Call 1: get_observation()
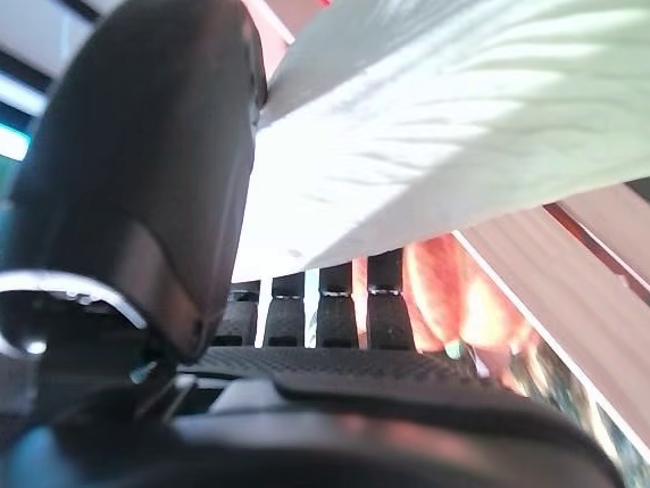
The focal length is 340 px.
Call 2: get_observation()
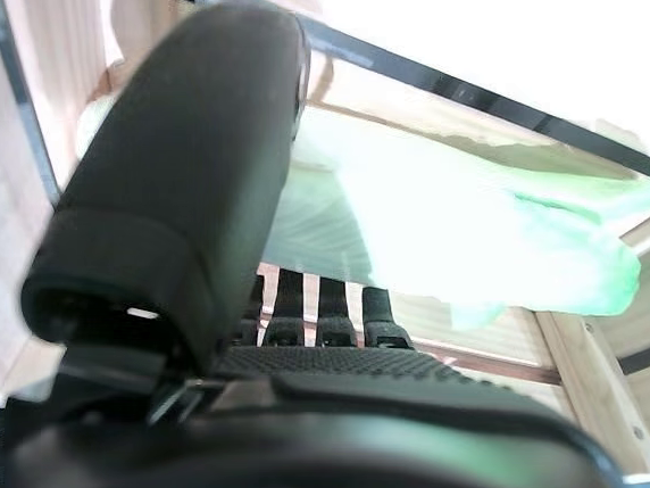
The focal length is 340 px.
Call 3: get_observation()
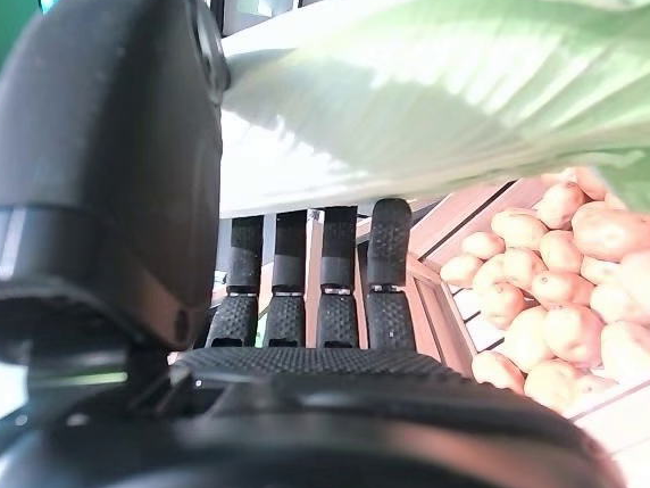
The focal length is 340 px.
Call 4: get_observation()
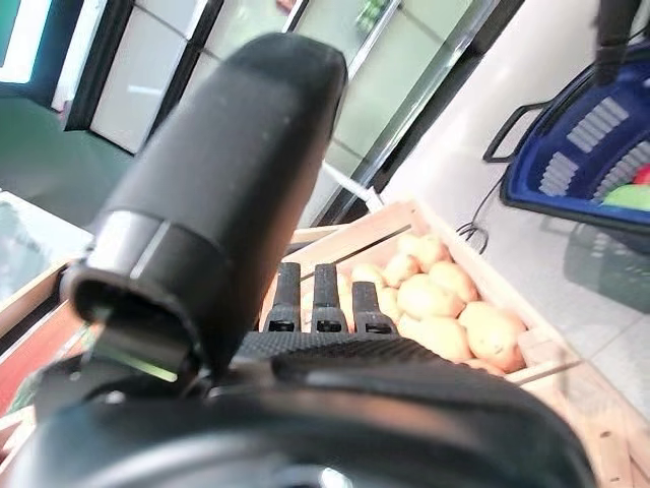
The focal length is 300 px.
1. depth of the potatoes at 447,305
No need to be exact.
410 millimeters
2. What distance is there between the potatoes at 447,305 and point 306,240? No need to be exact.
348 millimeters
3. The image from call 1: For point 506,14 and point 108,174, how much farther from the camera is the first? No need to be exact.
31 millimeters
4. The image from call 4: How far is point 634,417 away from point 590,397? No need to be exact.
29 millimeters
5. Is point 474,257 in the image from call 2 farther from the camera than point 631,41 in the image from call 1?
yes
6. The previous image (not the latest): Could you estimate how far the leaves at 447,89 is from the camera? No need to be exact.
114 millimeters
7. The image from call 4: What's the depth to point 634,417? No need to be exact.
203 millimeters
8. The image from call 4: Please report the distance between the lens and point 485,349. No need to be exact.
317 millimeters
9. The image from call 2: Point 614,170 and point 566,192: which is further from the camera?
point 614,170
